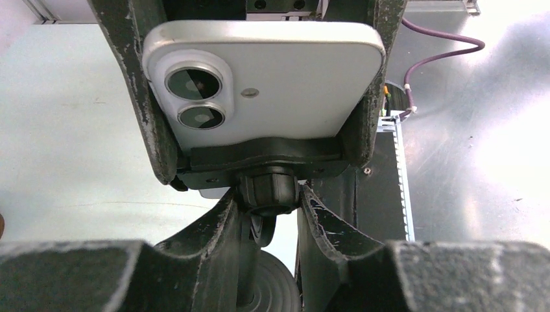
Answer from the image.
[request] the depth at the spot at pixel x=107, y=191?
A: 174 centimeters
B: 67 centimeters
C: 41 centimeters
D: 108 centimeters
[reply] C
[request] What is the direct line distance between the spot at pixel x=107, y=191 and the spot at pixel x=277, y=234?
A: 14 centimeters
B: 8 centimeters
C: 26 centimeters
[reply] C
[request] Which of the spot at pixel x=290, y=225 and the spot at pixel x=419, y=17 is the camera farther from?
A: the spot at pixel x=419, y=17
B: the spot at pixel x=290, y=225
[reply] A
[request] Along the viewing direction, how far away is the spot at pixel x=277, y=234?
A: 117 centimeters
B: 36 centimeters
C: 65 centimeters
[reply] B
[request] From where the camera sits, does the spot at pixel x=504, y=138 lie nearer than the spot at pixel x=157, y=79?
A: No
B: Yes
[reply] A
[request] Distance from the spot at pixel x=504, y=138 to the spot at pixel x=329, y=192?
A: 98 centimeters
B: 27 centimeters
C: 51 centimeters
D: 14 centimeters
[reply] B
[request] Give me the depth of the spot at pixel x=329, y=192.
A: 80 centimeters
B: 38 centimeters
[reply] B
